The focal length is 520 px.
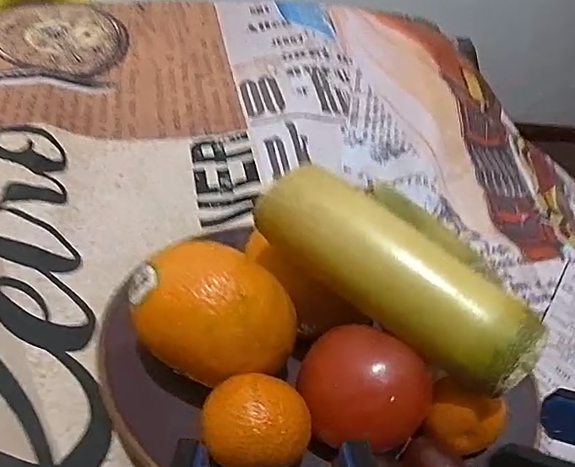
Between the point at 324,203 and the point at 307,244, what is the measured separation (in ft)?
0.05

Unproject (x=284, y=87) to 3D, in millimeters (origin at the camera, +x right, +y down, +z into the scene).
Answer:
(-2, -117, 406)

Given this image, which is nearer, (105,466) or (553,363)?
(105,466)

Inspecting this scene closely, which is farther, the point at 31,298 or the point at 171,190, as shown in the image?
the point at 171,190

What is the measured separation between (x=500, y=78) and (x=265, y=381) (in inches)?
69.83

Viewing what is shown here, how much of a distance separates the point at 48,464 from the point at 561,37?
1.99 meters

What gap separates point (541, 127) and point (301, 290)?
2.04 m

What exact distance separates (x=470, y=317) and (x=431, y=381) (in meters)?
0.03

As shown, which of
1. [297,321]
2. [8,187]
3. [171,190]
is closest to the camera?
[297,321]

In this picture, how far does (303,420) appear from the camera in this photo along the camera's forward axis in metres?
0.16

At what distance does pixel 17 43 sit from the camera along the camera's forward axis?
378 mm

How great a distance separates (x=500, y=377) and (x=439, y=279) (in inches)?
1.52

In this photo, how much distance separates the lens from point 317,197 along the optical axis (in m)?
0.19

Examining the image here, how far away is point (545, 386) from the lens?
0.23m

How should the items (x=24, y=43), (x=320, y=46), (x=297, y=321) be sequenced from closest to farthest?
(x=297, y=321) → (x=24, y=43) → (x=320, y=46)

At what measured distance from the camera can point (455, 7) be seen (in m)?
1.41

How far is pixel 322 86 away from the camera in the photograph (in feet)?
1.35

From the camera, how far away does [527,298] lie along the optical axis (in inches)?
11.06

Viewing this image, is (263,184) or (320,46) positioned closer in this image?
(263,184)

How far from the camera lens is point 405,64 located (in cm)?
44.8

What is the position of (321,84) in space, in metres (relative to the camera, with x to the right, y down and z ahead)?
(0.027, -0.122, 0.413)

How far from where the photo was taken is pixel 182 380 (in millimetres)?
194

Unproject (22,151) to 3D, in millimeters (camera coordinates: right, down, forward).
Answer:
(-169, -59, 303)
